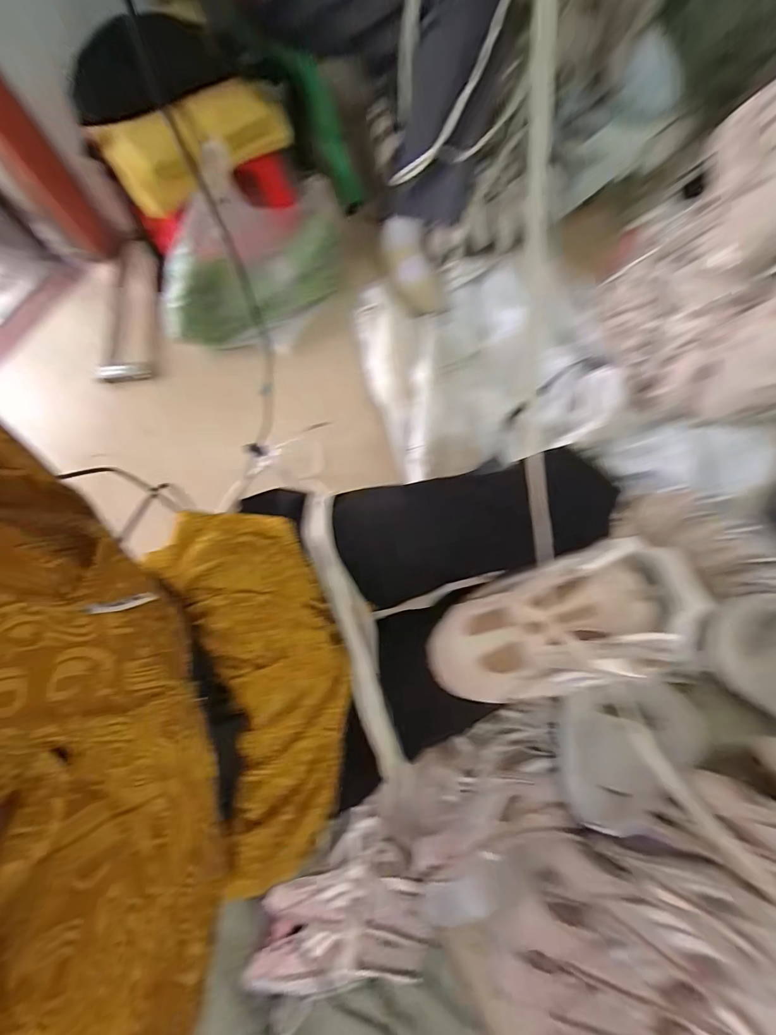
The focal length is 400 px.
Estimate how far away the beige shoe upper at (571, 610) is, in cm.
37.2
